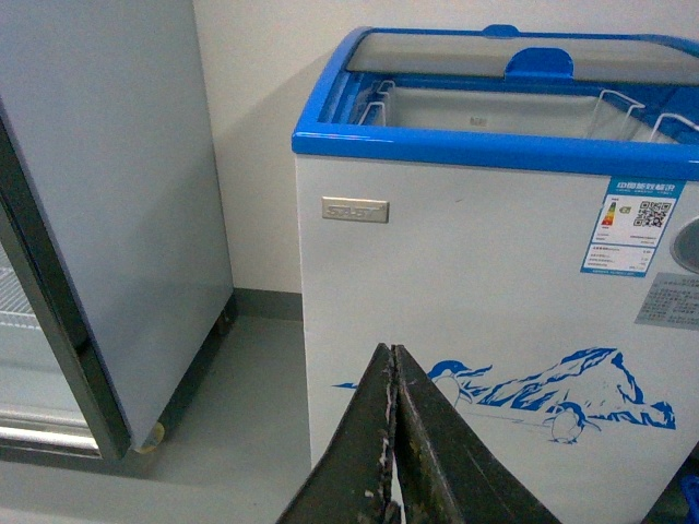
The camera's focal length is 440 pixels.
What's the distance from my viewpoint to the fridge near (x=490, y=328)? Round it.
50 centimetres.

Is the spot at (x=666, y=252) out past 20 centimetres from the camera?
Yes.

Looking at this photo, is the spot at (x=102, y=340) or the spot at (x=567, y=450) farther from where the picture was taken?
The spot at (x=102, y=340).

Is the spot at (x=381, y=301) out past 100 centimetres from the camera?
No.

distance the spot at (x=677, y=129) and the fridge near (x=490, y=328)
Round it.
37 centimetres.

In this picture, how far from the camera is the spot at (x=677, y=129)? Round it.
56 centimetres.

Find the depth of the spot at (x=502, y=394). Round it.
55 centimetres.

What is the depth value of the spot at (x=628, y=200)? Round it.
40 centimetres.

